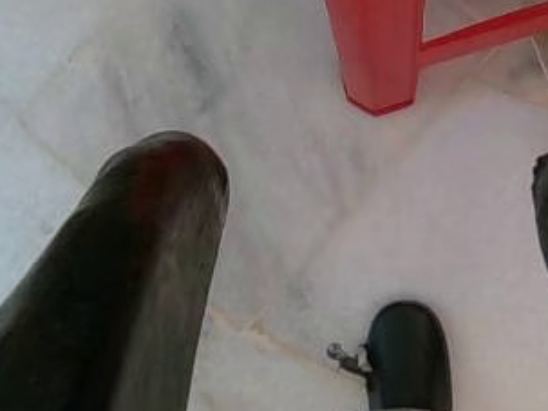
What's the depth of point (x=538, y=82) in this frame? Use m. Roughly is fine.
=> 0.63 metres
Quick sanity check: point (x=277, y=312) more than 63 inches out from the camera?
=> no
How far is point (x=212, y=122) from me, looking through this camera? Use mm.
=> 693 millimetres
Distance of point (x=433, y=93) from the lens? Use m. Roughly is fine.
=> 0.65 metres
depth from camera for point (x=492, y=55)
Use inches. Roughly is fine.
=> 25 inches
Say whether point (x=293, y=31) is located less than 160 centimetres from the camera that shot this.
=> yes
